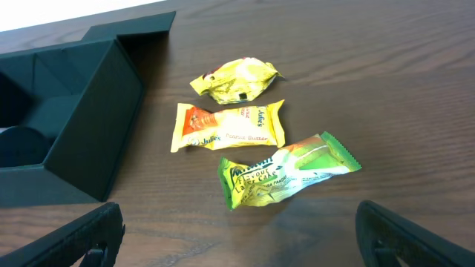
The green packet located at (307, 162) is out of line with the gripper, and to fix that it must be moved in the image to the left.
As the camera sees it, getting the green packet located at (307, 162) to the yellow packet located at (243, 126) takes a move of 55 mm left, 32 mm up and 43 mm forward.
